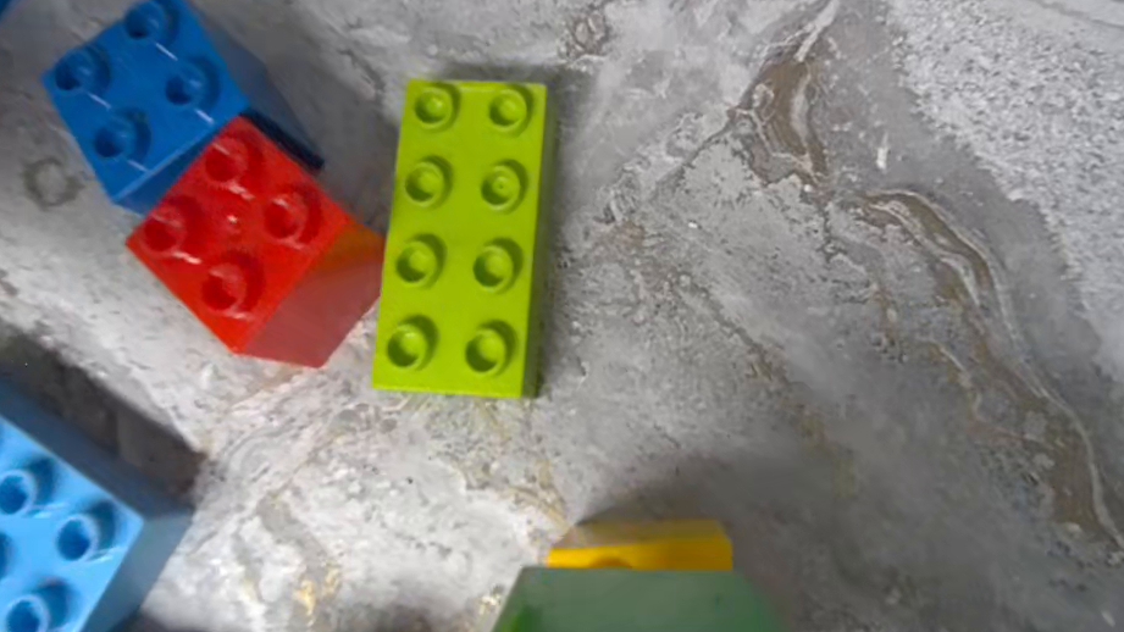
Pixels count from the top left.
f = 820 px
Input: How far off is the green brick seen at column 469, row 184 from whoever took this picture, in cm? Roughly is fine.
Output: Roughly 18 cm.
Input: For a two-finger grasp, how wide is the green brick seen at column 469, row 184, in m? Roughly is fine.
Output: It measures about 0.03 m.
